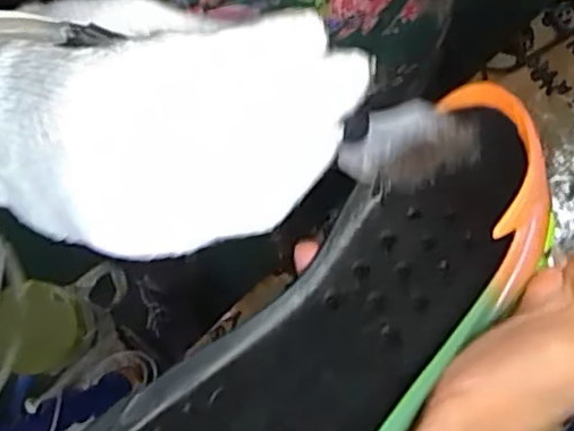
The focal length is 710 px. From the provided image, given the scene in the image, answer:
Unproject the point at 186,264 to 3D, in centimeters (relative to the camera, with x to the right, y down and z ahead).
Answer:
(-17.2, 8.8, 124.6)

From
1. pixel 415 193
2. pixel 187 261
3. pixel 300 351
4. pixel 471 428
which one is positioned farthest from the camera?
pixel 187 261

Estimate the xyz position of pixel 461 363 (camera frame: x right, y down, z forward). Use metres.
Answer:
(0.061, 0.052, 0.239)

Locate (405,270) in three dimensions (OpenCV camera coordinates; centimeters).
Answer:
(4.8, 2.3, 28.1)

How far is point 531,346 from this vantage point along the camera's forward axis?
0.235 meters

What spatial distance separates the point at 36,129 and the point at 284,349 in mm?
125

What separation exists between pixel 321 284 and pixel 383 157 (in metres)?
0.059

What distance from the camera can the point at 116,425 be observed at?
0.903ft

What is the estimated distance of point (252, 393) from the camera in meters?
0.274

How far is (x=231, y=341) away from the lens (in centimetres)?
28.3

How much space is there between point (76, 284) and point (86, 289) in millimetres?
10

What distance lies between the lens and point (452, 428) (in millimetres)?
231

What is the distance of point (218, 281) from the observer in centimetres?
125.8

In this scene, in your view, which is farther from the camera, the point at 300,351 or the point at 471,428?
the point at 300,351

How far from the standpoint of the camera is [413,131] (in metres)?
0.287

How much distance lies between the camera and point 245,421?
267 millimetres

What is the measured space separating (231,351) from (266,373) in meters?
0.017

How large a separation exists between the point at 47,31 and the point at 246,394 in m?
0.147

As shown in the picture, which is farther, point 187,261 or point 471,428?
point 187,261

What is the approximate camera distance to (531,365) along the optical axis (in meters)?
0.233

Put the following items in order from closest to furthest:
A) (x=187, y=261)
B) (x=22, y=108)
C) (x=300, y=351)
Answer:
(x=22, y=108)
(x=300, y=351)
(x=187, y=261)

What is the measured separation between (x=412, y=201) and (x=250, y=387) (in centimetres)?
10.4

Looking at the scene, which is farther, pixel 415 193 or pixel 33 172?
pixel 415 193
